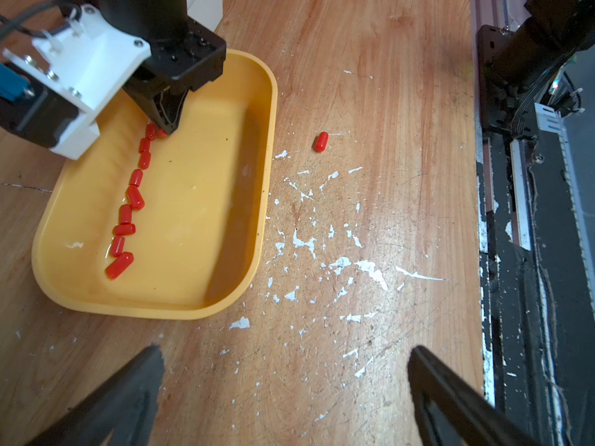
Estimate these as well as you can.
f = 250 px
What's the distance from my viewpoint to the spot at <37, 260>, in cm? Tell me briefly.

Somewhere near 16.4 centimetres.

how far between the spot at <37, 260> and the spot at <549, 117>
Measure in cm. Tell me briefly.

That's roughly 59.2 centimetres.

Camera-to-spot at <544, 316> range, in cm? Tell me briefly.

The depth is 27.1 centimetres.

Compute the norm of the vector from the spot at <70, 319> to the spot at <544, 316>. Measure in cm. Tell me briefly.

Around 45.2 centimetres, point to point.

